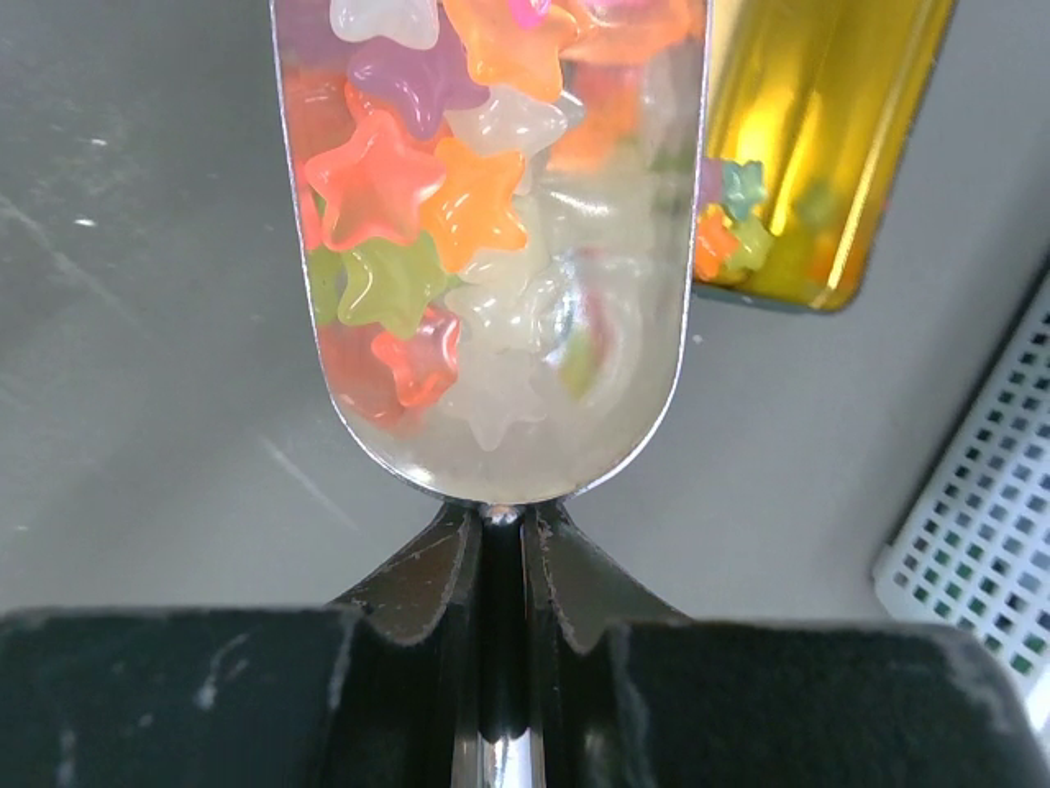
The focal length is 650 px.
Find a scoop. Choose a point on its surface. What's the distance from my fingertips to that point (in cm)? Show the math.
Where the fingertips would meet: at (508, 486), depth ≈ 14.9 cm
Scoop: at (494, 156), depth ≈ 9.3 cm
Forward = object depth − fingertip depth = 9.3 − 14.9 = -5.6 cm
Right of the fingertips ≈ -0.1 cm
Down from the fingertips ≈ -5.5 cm
Straight-line distance = √(forward² + right² + down²) = √((-5.6)² + (-0.1)² + (-5.5)²) = 7.8 cm
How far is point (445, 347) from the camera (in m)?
0.10
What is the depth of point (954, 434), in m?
0.34
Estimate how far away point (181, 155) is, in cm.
17.0
